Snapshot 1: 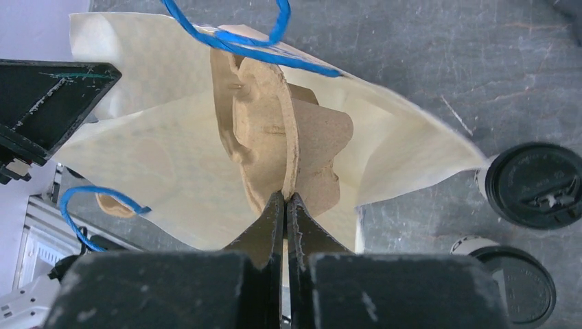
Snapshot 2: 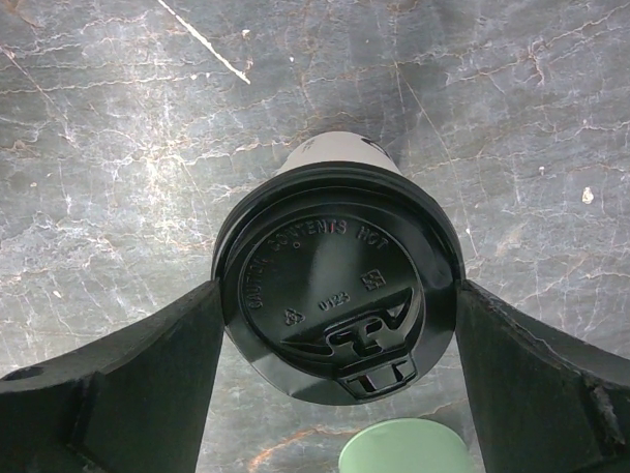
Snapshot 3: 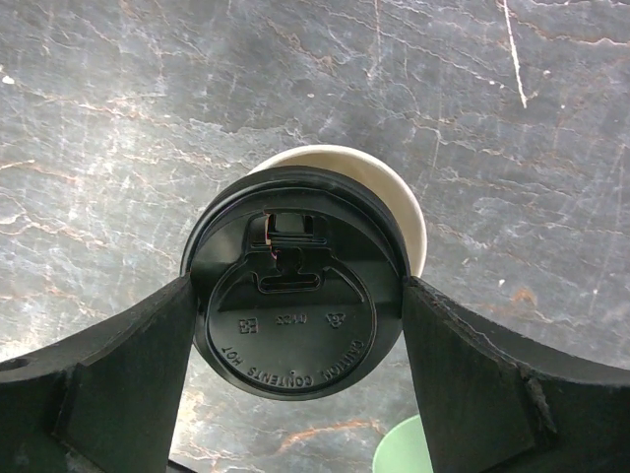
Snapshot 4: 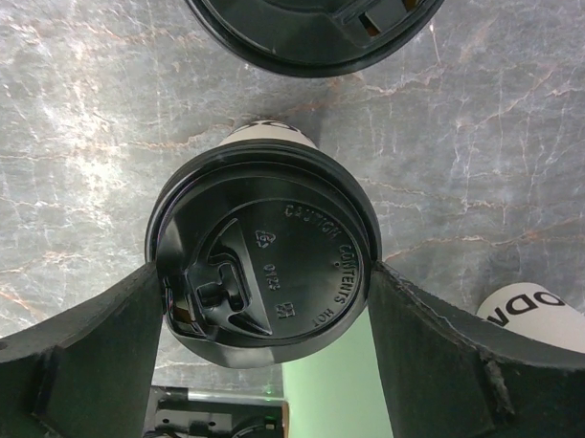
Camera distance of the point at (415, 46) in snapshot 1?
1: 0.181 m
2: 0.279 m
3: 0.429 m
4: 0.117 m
3: 0.429 m
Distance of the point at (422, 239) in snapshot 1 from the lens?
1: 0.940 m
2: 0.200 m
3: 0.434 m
3: 0.434 m
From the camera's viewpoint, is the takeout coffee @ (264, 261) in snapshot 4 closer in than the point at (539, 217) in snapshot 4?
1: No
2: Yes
2: Yes
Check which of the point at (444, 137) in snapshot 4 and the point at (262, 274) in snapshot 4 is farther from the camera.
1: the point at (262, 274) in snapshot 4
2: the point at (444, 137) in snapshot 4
2: the point at (444, 137) in snapshot 4
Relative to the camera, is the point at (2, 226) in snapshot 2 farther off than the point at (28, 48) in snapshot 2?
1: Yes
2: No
1: Yes
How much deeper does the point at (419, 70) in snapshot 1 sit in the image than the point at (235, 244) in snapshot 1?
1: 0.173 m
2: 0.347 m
2: 0.347 m
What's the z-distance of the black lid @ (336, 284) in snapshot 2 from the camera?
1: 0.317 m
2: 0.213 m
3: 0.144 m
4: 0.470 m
3: 0.144 m
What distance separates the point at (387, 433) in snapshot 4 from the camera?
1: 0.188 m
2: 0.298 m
1: 0.188 m
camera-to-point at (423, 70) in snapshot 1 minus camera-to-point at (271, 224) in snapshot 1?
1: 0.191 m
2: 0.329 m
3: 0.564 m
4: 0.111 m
2: 0.329 m
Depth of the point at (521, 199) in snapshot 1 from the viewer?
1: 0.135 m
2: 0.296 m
2: 0.296 m
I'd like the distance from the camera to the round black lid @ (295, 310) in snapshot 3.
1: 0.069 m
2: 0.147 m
2: 0.147 m
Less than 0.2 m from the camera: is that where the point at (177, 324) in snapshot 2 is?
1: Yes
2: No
1: Yes
